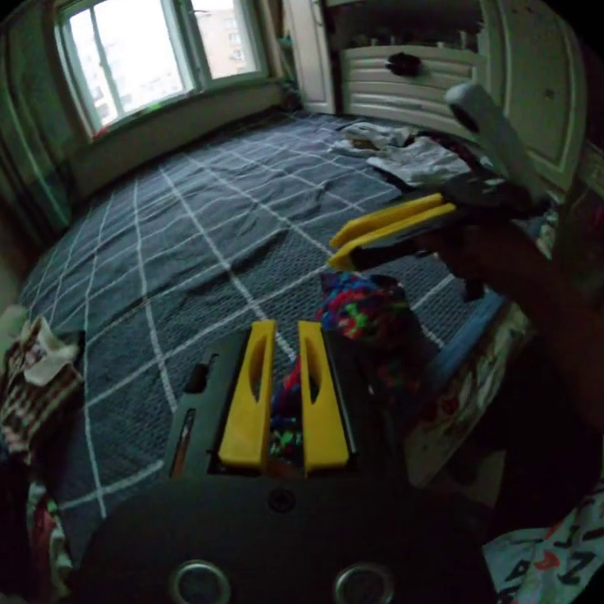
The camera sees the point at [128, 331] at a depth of 0.450 metres.
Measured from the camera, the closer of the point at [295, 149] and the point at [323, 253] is the point at [323, 253].
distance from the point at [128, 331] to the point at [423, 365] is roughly 0.627 metres
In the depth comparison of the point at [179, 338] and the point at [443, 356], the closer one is the point at [443, 356].
